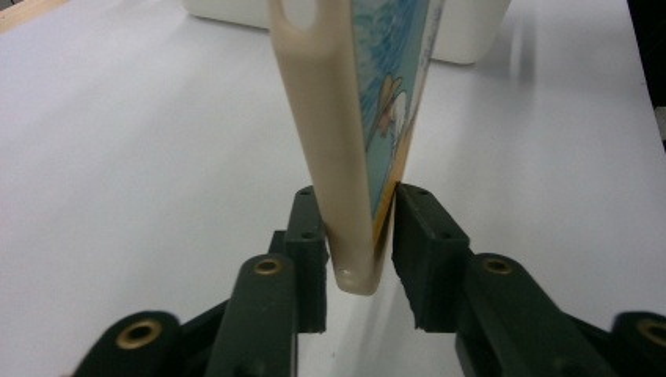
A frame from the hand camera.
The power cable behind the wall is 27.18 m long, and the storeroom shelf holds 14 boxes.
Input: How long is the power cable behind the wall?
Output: The power cable behind the wall is 27.18 m long.
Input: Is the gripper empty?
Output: No, it's holding something.
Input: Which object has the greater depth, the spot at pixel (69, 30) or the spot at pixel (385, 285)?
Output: the spot at pixel (69, 30)
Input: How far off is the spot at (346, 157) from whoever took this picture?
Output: 61mm
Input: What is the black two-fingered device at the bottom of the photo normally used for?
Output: It is used for gripping and holding objects.
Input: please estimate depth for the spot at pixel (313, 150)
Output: 60mm
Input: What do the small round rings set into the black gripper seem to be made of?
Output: Brass-coloured metal
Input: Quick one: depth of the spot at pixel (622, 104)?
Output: 237mm
